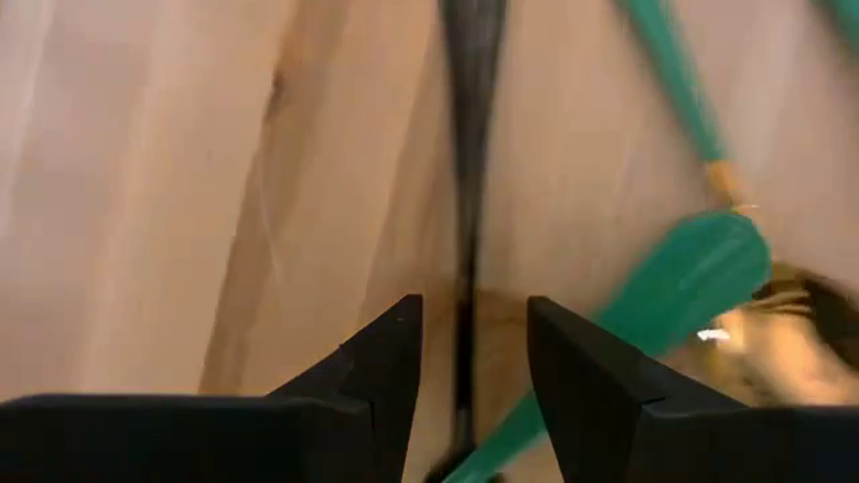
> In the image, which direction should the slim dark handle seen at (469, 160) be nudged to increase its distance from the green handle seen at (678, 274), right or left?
left
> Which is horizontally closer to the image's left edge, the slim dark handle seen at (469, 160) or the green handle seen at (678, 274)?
the slim dark handle
